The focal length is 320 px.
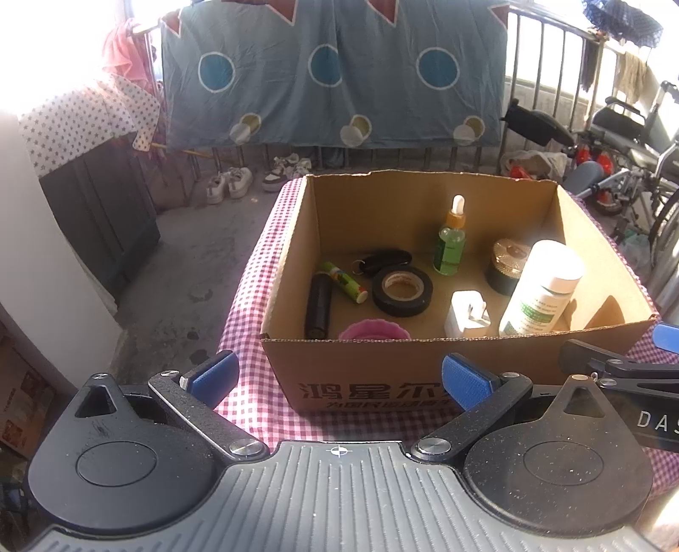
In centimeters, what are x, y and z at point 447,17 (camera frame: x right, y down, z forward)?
(46.4, -113.5, 96.9)

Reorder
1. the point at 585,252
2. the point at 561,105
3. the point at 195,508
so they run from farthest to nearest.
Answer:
the point at 561,105 > the point at 585,252 > the point at 195,508

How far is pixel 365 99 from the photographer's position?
4.192ft

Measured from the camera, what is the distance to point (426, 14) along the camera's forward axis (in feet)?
3.187

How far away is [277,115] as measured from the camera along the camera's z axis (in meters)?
1.338

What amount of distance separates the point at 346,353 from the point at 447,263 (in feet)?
0.671

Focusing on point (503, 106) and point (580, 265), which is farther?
point (503, 106)

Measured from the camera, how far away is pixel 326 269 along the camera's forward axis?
0.347m

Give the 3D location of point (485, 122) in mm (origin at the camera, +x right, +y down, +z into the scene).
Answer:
(697, -762, 1288)

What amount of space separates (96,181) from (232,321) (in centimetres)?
86.5

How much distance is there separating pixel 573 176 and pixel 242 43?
4.775 feet

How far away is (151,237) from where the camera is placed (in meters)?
1.125

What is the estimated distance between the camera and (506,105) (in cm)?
124.0

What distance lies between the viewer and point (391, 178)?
312 mm

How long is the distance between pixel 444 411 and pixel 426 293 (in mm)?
121

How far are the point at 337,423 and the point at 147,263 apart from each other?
1.169 m

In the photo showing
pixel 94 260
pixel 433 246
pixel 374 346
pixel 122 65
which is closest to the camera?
pixel 374 346

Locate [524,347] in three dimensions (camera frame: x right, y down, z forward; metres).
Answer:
(0.111, 0.041, 0.167)

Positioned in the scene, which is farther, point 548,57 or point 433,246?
point 548,57

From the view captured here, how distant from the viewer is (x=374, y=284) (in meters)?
0.323

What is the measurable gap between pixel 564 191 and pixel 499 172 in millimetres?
1395

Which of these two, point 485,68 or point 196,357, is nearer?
point 196,357

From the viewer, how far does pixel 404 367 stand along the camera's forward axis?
18.5 cm
